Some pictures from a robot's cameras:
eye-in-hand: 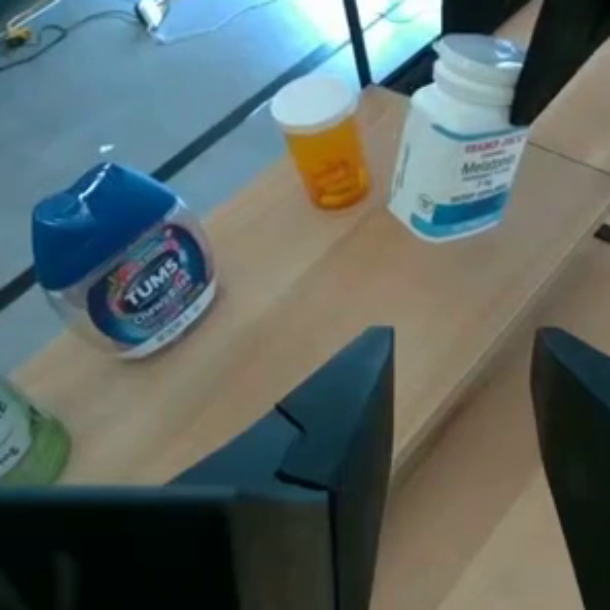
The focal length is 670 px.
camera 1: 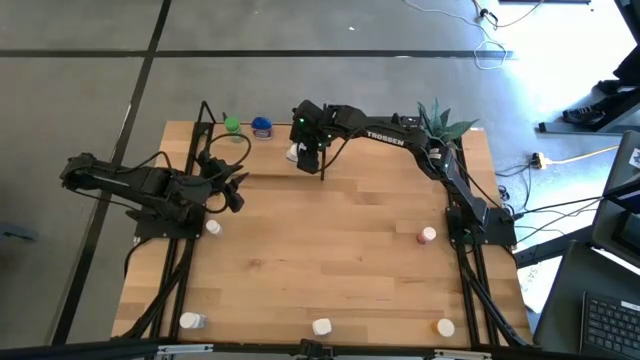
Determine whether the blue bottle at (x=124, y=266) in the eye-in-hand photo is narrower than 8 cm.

yes

